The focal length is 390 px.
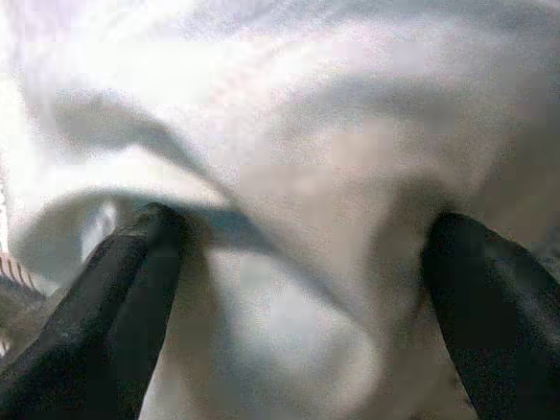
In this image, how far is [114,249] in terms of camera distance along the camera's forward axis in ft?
0.23

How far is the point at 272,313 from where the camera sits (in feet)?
0.29

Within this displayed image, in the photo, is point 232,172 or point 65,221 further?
point 65,221

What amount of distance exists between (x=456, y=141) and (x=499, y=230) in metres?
0.03

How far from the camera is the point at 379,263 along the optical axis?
0.08m

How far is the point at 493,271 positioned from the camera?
0.07 m

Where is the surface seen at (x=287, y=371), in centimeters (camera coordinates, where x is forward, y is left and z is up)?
(9.0, -0.2, -3.7)

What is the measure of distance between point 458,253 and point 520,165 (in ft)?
0.09

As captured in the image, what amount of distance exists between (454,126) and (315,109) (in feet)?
0.09

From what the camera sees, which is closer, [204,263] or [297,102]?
[297,102]

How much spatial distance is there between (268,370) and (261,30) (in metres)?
0.08

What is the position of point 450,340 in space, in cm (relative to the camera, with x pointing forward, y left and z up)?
(8.4, -3.6, -2.8)

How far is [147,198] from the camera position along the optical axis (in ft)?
0.30

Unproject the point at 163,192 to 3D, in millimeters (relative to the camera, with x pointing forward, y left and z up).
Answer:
(88, 26, 4)

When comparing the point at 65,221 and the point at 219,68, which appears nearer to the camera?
the point at 219,68

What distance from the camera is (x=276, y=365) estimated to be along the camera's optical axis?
91 millimetres

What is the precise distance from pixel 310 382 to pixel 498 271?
0.151 ft

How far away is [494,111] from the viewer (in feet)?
0.26

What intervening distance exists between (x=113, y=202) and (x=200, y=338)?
1.60 inches

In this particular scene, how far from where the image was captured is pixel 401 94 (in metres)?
0.07

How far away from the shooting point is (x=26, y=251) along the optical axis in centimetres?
12.3
